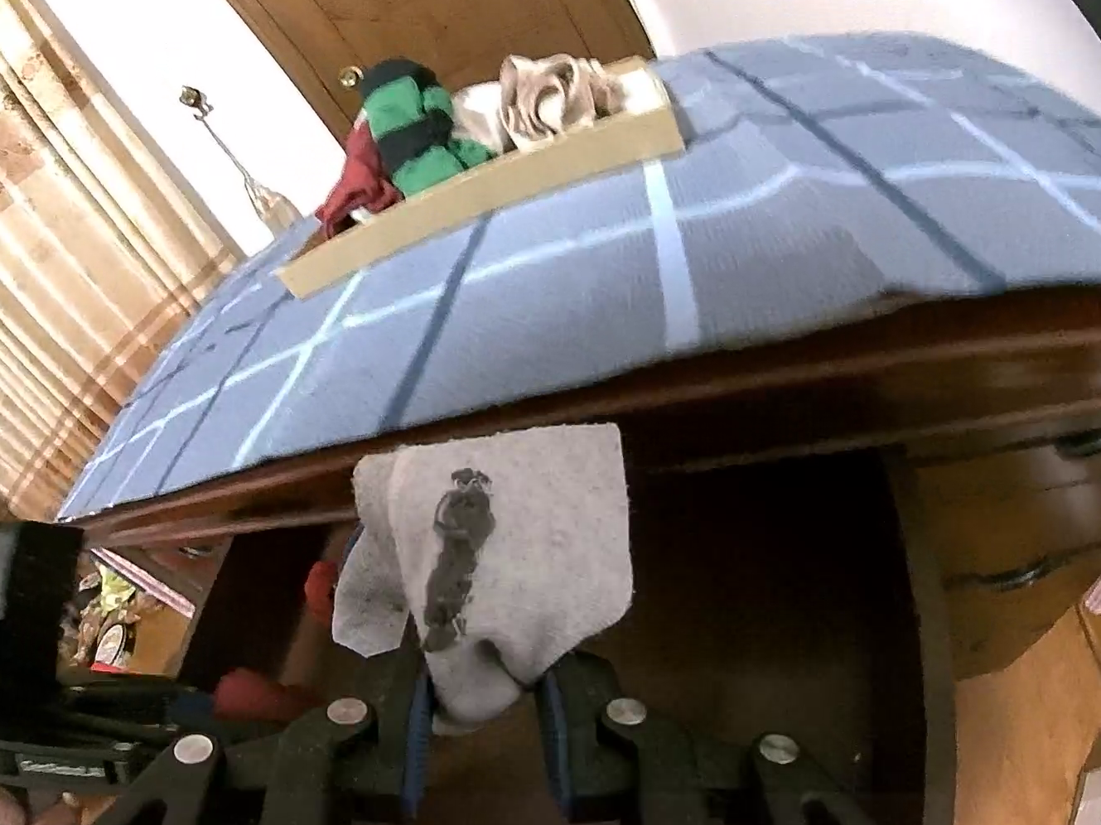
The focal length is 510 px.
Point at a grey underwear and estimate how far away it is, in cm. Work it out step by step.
Location: (498, 558)
Opposite edges: (463, 439), (500, 714)
Span in the image = √((500 − 463)² + (714 − 439)²) = 277 px
True span ≈ 5.4 cm
Depth = focal length × true span / span in the image = 510 × 5.4 / 277 = 9.9 cm
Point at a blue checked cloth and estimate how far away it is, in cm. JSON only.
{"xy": [557, 284], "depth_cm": 18.9}
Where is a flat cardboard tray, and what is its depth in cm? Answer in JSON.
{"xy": [639, 134], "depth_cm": 22.3}
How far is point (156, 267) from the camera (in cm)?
114.6
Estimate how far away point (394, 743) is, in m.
0.070
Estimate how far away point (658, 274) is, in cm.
16.2
